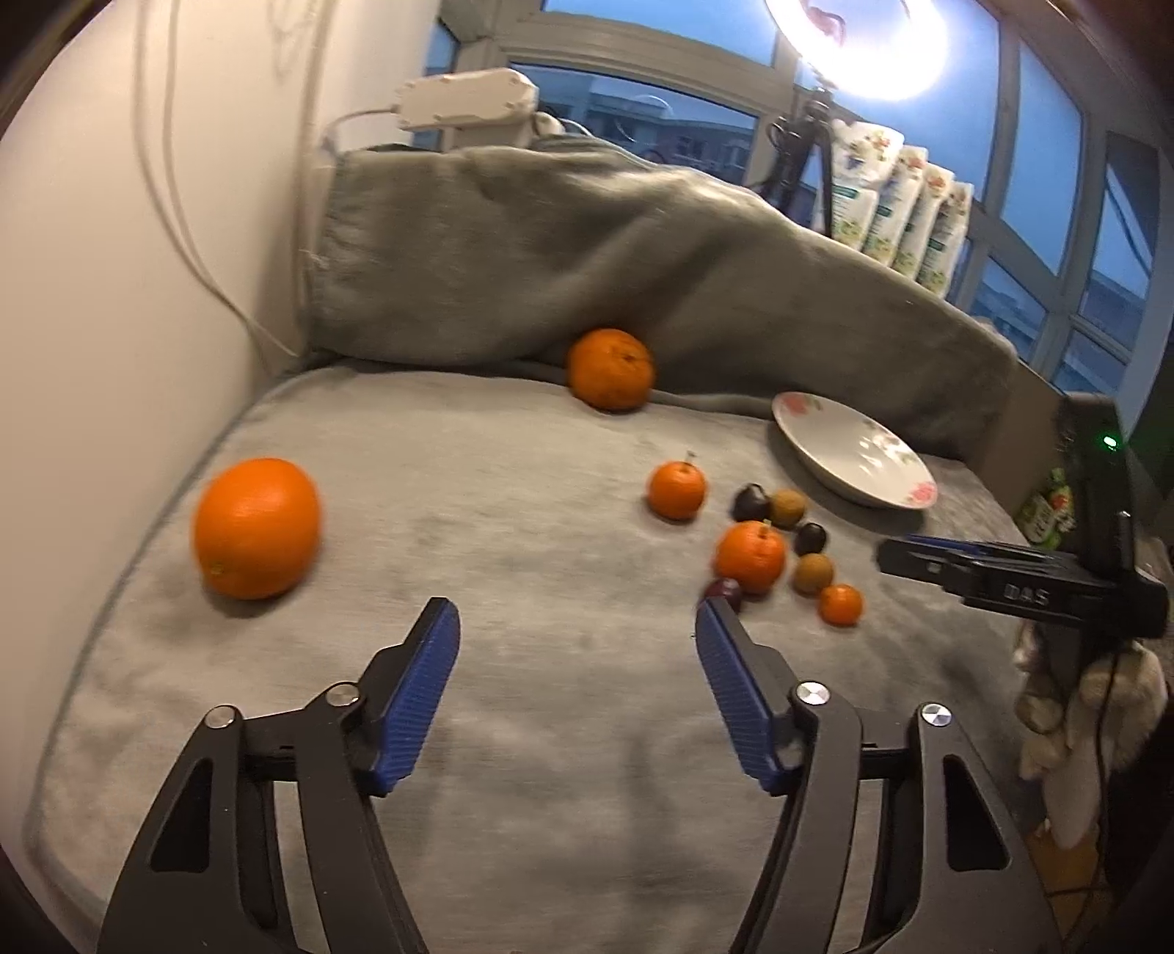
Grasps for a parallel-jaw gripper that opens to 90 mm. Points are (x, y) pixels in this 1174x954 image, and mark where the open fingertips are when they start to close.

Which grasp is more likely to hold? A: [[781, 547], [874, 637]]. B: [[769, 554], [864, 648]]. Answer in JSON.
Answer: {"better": "A", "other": "slips"}

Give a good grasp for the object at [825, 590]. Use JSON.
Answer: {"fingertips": [[782, 556], [869, 629]]}

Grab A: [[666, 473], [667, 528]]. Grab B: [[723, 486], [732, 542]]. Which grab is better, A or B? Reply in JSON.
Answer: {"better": "A", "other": "misses"}

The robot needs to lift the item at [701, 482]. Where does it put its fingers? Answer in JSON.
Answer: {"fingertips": [[628, 478], [721, 519]]}

